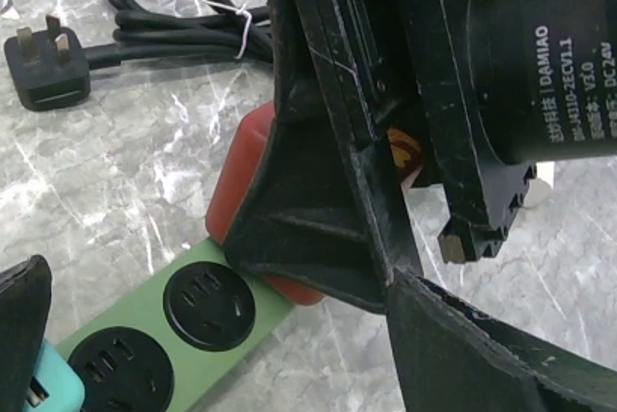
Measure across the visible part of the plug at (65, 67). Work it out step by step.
Actual size ≈ 3.5 cm
Edges: (47, 31), (81, 100)
Size in the image = √((81 - 47)² + (100 - 31)²) = 77 px
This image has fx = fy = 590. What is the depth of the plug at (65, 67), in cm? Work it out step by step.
Depth = focal length × actual size / size in the image = 590 × 3.5 / 77 = 26.8 cm
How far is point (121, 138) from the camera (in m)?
0.293
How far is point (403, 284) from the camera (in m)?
0.135
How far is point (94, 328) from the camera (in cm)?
20.5
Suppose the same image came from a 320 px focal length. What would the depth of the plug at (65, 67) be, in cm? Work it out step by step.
Depth = focal length × actual size / size in the image = 320 × 3.5 / 77 = 14.5 cm
